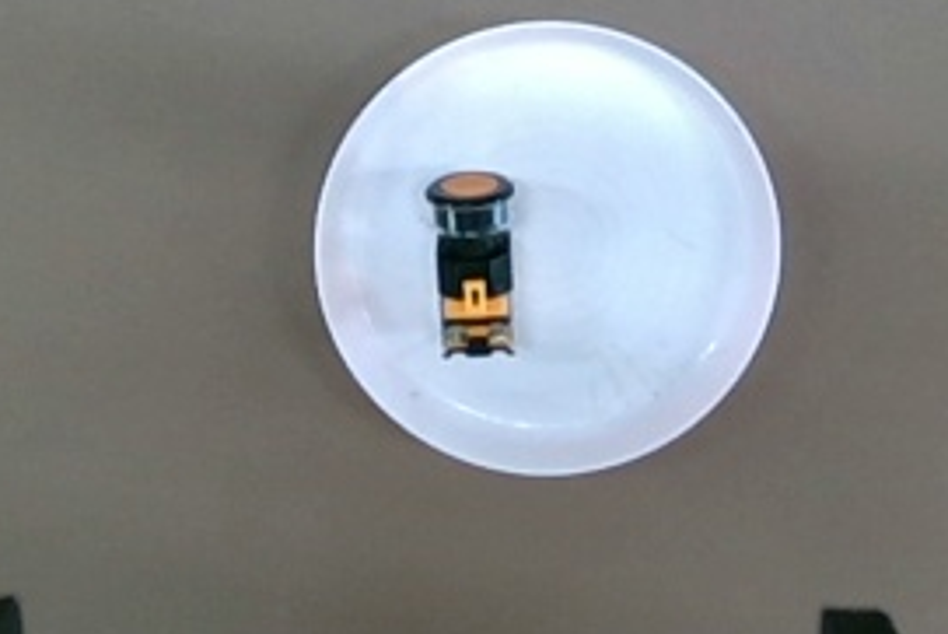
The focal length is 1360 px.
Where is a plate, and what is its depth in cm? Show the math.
Position in the image: (641, 204)
Edge pixels: (316, 248), (778, 248)
Size in the image = 778 - 316 = 462 px
True size ~ 18.5 cm
Distance = focal length * true size / size in the image = 1360 * 18.5 / 462 = 54.5 cm
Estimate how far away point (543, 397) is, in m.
0.561
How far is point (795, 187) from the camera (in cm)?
55.2
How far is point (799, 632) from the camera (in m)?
0.584
